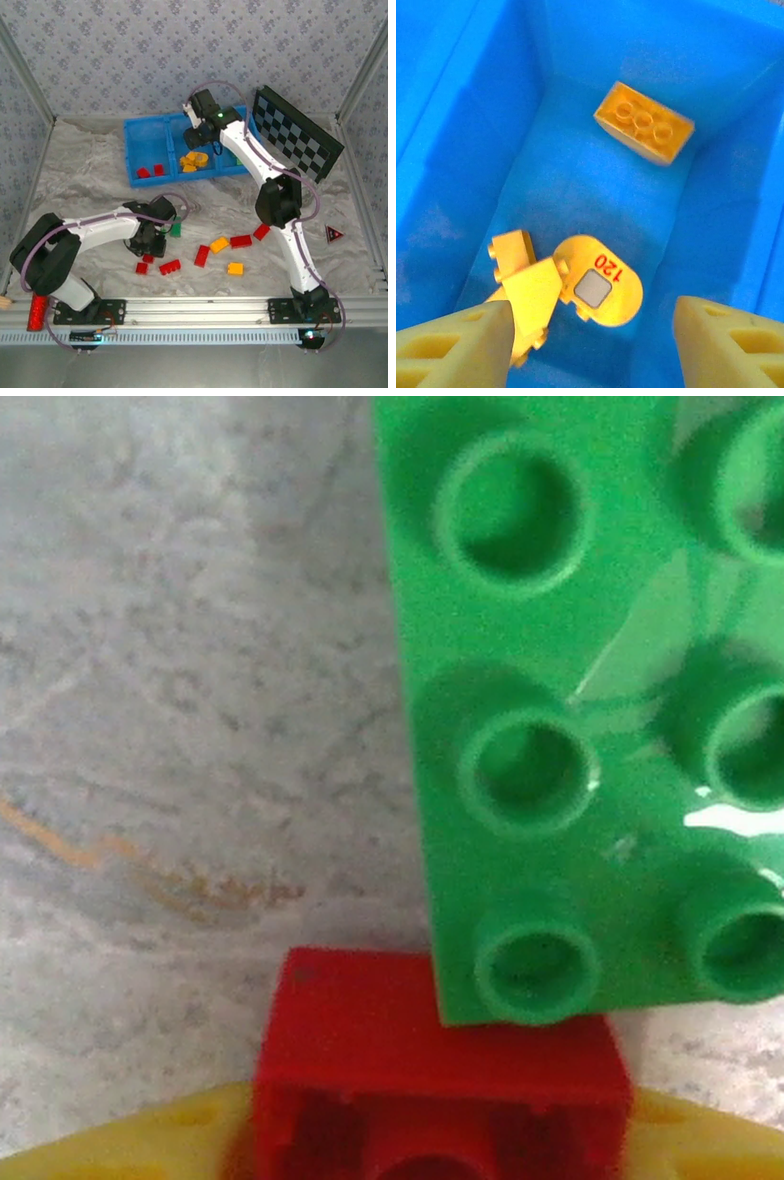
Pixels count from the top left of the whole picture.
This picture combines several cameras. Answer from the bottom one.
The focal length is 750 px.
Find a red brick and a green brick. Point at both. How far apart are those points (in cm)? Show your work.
Red brick: at (436, 1123), depth ≈ 6.5 cm
Green brick: at (626, 705), depth ≈ 5.2 cm
Difference across the image ≈ 3.6 cm
Depth difference = 6.5 - 5.2 = 1.3 cm
Total distance = sqrt(difference across the image^2 + depth difference^2) = sqrt(3.6^2 + 1.3^2) = 3.8 cm
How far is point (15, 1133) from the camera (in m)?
0.095
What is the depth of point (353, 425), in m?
0.061
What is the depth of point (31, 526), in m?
0.065
